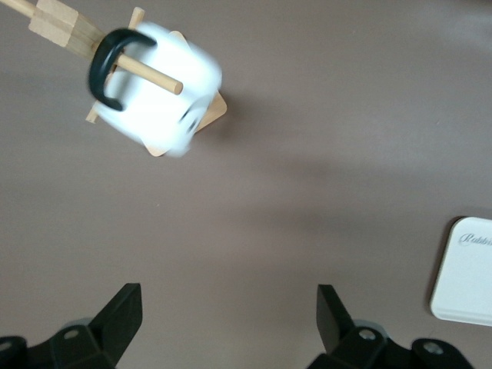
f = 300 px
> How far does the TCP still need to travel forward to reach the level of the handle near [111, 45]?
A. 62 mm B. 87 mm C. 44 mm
A. 62 mm
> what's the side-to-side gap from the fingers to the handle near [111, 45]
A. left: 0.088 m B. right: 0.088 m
A. left: 0.088 m
